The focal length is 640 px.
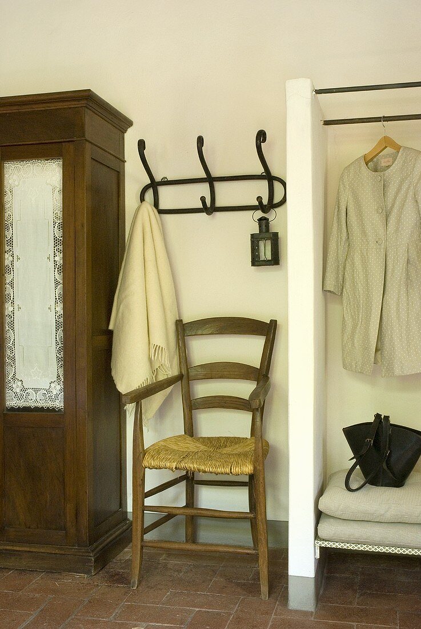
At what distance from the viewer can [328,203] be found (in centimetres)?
296

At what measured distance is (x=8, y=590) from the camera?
2.55 metres

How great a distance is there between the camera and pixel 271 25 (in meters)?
3.06

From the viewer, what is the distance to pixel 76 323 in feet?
9.04

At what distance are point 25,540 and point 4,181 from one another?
1.58m

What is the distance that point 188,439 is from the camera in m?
2.87

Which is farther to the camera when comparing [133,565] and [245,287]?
[245,287]

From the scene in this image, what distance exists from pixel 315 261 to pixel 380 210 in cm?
41

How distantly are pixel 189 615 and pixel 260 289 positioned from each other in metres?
1.47

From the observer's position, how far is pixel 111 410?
9.96 feet

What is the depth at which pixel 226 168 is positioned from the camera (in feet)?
10.2

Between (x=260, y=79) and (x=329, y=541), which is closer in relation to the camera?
(x=329, y=541)

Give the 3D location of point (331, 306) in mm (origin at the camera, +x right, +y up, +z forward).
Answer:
(561, 39, 2986)

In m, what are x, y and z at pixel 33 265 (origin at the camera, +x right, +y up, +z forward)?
(-0.78, 0.22, 2.83)

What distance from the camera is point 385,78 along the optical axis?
9.64ft

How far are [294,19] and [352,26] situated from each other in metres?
0.27

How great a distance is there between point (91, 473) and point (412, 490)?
4.35 ft

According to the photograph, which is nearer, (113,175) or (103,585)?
(103,585)

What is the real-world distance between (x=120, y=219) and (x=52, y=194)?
1.48ft

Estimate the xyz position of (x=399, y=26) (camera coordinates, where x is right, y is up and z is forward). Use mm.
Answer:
(857, 1310, 2918)

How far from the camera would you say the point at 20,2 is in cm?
337
